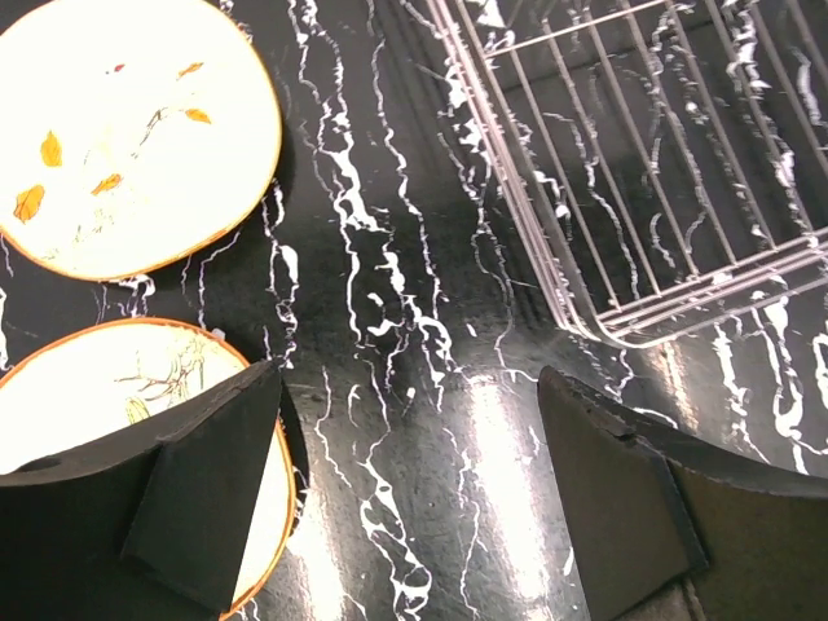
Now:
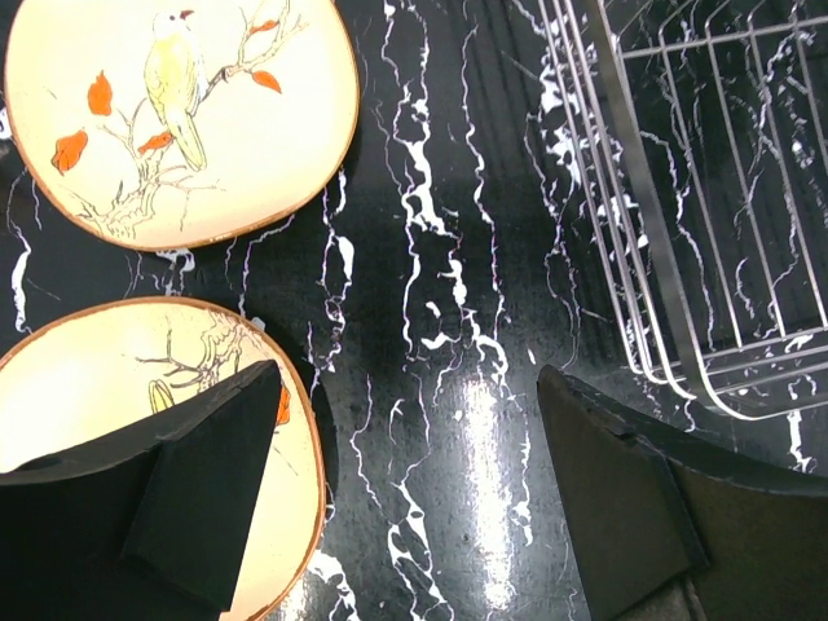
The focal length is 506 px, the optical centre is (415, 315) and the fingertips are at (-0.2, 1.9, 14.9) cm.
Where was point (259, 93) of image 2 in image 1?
[192, 127]
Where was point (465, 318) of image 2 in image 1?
[405, 304]
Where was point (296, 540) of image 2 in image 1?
[273, 524]
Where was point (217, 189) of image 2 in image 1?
[166, 218]
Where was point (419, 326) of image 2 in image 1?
[365, 316]
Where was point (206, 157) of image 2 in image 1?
[152, 191]
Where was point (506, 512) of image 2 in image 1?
[466, 476]
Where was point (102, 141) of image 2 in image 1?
[58, 190]
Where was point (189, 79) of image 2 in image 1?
[129, 125]
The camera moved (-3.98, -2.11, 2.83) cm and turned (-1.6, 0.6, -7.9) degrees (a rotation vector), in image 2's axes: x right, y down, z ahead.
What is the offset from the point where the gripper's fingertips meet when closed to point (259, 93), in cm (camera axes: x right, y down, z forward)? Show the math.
Match in image 1: (192, 127)
Lens distortion: small
Corrected for the turn = (192, 127) rotated by (1.6, -0.6, 7.9) degrees = (212, 80)
Disparity in x = 212 - 259 = -47 px
Pixels from centre = 212 - 415 = -203 px
Depth = (focal length * move right - pixels from centre * move ahead) / disparity = (506 * (-3.98) - (-203) * 2.83) / (-47) = (-2013.88 - (-574.49)) / (-47) = -1439.39 / (-47) = 30.6 cm
Right of the camera ~ -9.6 cm
Down from the camera ~ -13.5 cm
From the fingertips = (right, down, depth) - fingertips = (-9.6, -13.5, 30.6) - (-0.2, 1.9, 14.9) = (-9.4, -15.4, 15.7) cm
Between the fingers? no
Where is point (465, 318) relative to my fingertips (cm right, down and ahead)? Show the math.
Match in image 1: (405, 304)
Lens distortion: small
Corrected for the turn = (405, 304) rotated by (1.6, -0.6, 7.9) degrees = (402, 288)
Disparity in x = 402 - 465 = -63 px
Pixels from centre = 402 - 415 = -13 px
Depth = (focal length * move right - pixels from centre * move ahead) / disparity = (506 * (-3.98) - (-13) * 2.83) / (-63) = (-2013.88 - (-36.79)) / (-63) = -1977.09 / (-63) = 31.4 cm
Right of the camera = (x - centre x) * depth / focal length = (465 - 415) * 31.4 / 506 = 3.1 cm
Down from the camera = (y - centre y) * depth / focal length = (318 - 315) * 31.4 / 506 = 0.2 cm
From the fingertips = (right, down, depth) - fingertips = (3.1, 0.2, 31.4) - (-0.2, 1.9, 14.9) = (3.3, -1.7, 16.5) cm
Between the fingers? no
